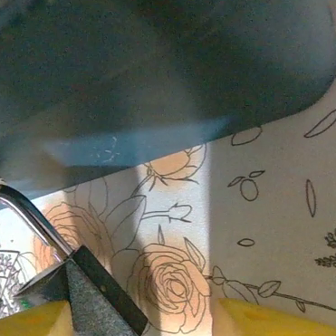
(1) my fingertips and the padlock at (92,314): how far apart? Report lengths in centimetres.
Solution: 1.5
